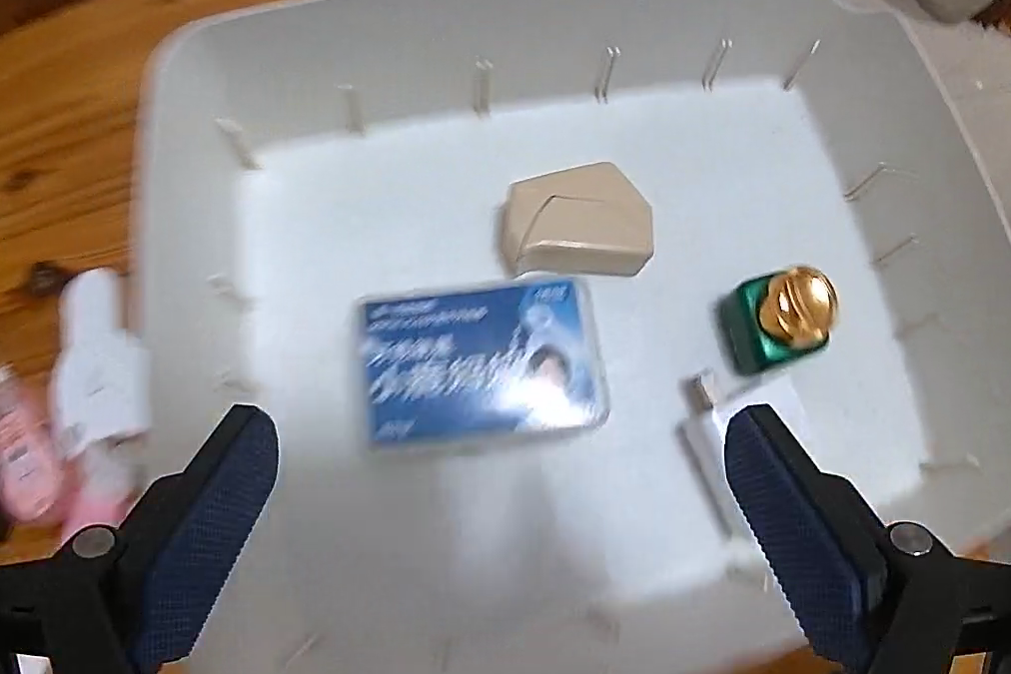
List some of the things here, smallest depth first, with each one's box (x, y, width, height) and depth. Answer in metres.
pink bottle: [61, 442, 77, 103]; 0.193 m
blue box: [360, 278, 247, 169]; 0.212 m
white plastic device: [51, 269, 100, 190]; 0.213 m
white plastic device: [680, 371, 131, 191]; 0.216 m

